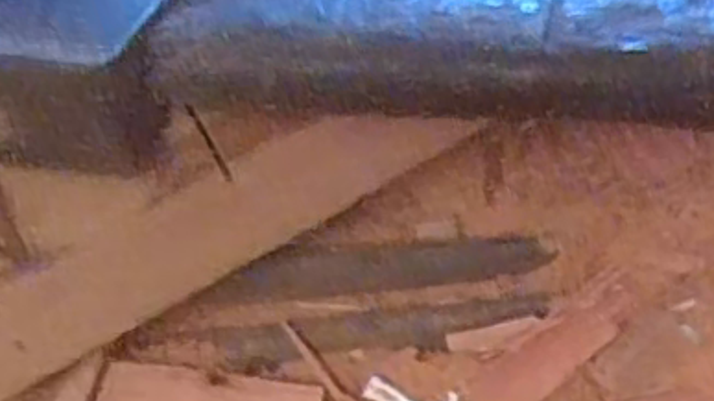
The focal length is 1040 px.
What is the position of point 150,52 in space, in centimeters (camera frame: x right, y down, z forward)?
(-4.7, -3.4, 24.4)

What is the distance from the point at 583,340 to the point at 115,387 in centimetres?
13.2

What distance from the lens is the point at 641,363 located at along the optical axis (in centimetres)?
29.4

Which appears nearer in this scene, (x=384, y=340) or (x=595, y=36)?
(x=595, y=36)

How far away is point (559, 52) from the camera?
217 millimetres

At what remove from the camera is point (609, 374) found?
29.1 centimetres

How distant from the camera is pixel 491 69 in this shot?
0.221 meters

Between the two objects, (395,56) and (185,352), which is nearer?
(395,56)

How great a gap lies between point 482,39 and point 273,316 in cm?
13.2

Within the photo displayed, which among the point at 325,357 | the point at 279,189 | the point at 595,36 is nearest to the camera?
the point at 595,36

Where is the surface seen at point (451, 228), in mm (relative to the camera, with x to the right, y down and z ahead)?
(30, 9, 331)

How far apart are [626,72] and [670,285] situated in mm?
114

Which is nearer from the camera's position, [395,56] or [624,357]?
[395,56]

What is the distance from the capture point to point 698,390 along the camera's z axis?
0.305 metres

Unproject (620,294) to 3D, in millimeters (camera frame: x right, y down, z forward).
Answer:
(78, 28, 303)

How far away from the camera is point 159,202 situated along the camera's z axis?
10.37 inches

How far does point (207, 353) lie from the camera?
310mm

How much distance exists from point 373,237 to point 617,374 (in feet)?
0.294

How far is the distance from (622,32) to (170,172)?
116mm

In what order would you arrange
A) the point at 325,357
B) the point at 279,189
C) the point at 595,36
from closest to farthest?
the point at 595,36
the point at 279,189
the point at 325,357

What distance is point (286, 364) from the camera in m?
0.311

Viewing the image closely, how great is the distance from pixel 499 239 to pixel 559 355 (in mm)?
50

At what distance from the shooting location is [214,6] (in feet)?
0.830
